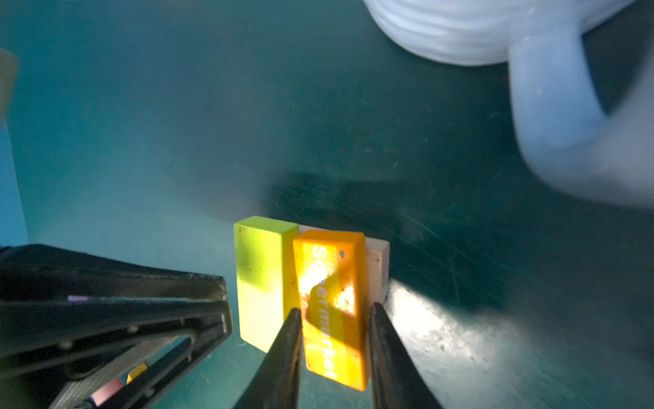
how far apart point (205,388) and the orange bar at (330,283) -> roughly 0.203m
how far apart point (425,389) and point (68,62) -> roughly 0.397m
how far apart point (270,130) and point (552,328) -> roughly 0.148m
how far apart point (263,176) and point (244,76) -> roughly 0.056m
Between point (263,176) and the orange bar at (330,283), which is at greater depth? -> That would be point (263,176).
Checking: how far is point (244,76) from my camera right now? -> Roughly 0.136m.
